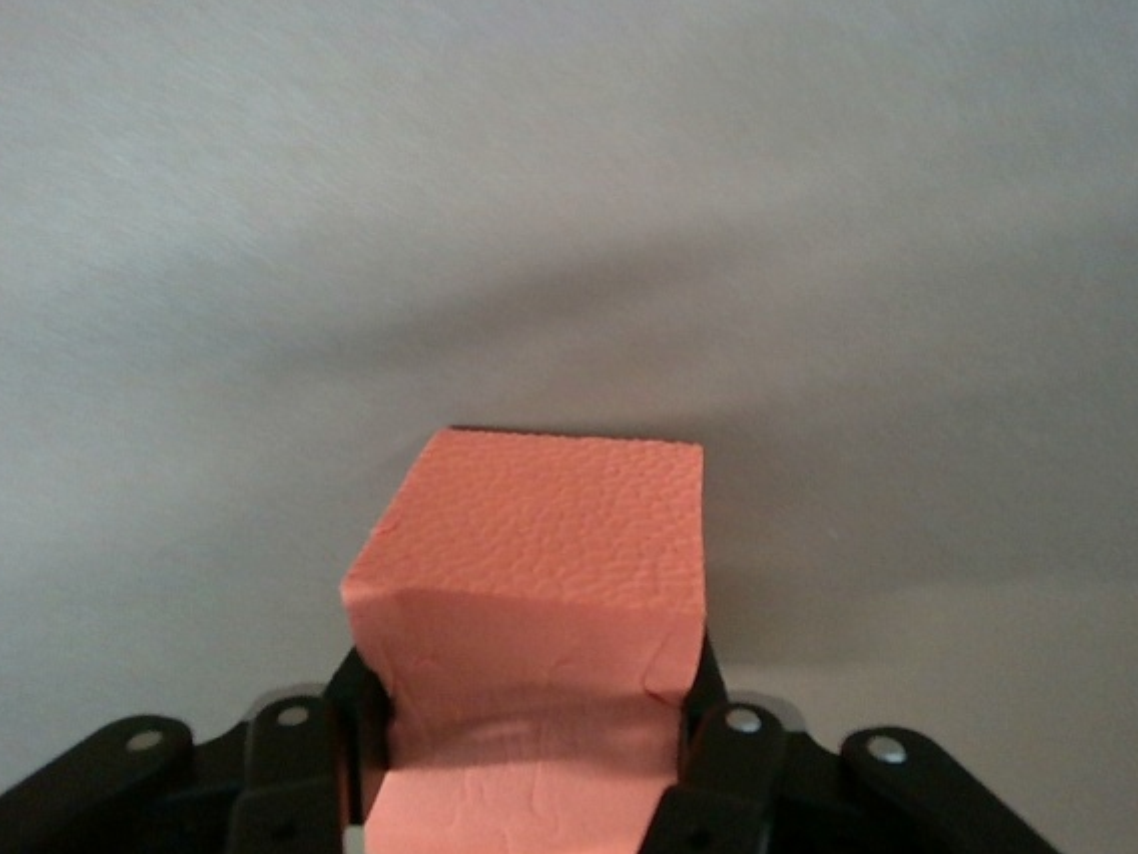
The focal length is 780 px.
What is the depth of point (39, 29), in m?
0.152
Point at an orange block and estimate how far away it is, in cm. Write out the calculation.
Location: (525, 588)
Edge pixels: (355, 644), (700, 644)
Apparent span = 700 − 355 = 345 px
Actual span ≈ 5.6 cm
Depth = focal length × actual span / apparent span = 780 × 5.6 / 345 = 12.7 cm
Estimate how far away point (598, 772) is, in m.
0.134
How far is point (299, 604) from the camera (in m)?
0.193
